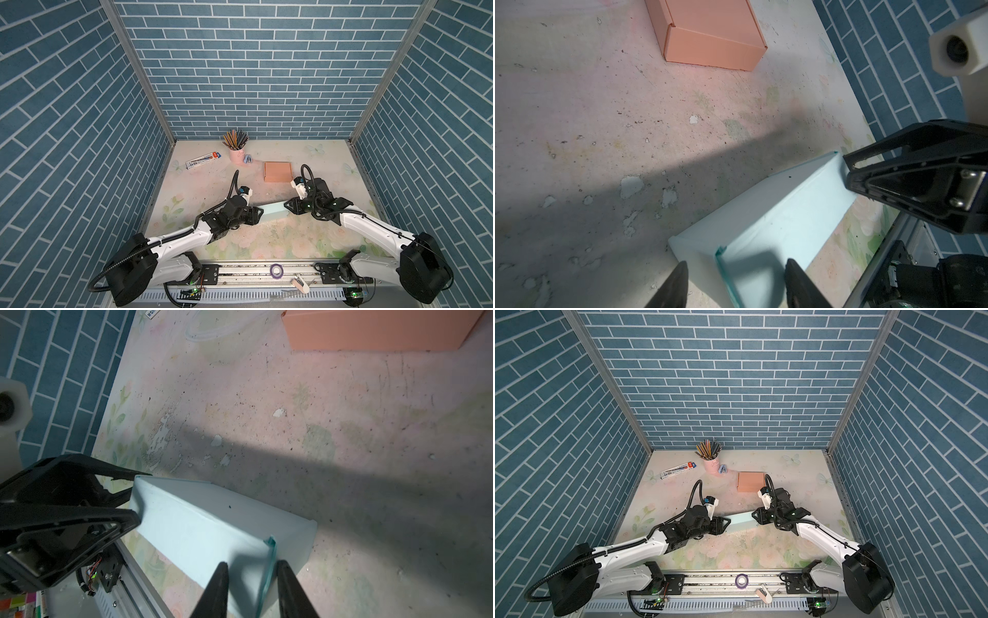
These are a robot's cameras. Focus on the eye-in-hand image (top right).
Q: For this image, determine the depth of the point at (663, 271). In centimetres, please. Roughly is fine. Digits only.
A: 16
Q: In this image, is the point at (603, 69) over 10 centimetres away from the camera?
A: yes
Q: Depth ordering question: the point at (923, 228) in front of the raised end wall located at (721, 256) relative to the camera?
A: no
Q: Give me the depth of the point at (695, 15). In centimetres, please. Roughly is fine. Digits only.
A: 21
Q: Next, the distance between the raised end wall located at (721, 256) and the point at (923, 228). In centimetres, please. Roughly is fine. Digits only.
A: 72
